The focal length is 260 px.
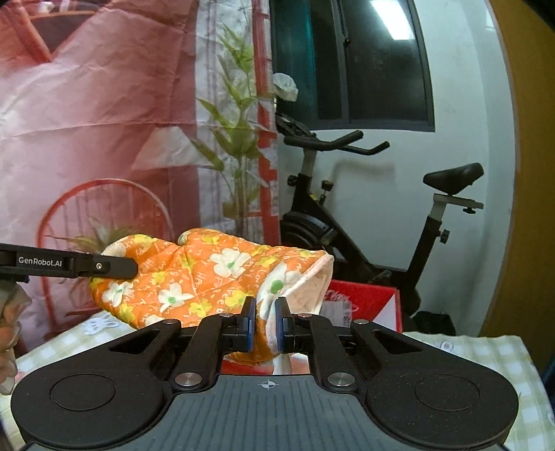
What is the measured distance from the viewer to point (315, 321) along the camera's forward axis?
3.67 inches

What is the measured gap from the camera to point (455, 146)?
34.03 inches

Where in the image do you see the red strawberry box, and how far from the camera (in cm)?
(364, 301), 38.9 cm

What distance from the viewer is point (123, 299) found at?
0.616ft

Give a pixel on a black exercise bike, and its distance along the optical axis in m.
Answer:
[342,236], 1.061 m

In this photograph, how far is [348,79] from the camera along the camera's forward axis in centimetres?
121.0

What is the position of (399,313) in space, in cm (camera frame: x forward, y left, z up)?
(30.5, -17.9, -9.5)

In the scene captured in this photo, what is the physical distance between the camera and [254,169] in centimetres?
94.7

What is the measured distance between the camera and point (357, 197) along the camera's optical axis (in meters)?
1.242

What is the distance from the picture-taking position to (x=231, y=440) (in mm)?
37

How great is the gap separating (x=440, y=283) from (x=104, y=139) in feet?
4.748

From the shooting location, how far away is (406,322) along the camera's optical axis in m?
0.918

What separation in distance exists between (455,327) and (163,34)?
1.726 m

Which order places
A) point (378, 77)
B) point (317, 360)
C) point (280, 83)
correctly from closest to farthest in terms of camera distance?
point (317, 360)
point (378, 77)
point (280, 83)

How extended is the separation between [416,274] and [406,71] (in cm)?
104.0

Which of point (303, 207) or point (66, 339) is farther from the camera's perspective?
point (303, 207)

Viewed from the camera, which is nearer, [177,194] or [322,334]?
[322,334]

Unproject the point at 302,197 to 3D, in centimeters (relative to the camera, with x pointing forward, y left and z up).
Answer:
(113.2, -16.1, 19.7)

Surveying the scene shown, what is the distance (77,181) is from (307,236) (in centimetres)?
91.6
